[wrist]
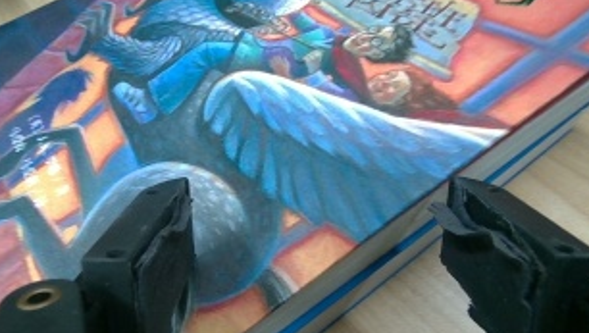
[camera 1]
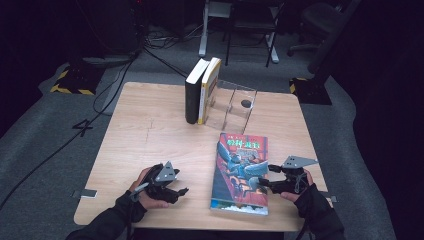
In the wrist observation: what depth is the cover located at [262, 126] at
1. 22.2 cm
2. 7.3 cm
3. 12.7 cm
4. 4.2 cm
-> 3. 12.7 cm
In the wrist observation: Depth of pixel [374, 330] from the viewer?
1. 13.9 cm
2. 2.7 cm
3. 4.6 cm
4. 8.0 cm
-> 1. 13.9 cm
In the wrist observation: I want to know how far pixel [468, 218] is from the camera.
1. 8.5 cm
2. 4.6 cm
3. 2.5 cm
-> 1. 8.5 cm
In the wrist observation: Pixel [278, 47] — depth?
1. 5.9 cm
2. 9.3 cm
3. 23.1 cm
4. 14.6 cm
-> 4. 14.6 cm
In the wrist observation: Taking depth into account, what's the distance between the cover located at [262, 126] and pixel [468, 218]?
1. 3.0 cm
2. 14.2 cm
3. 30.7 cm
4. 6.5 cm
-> 4. 6.5 cm
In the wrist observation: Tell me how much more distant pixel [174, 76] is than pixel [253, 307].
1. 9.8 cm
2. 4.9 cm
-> 2. 4.9 cm
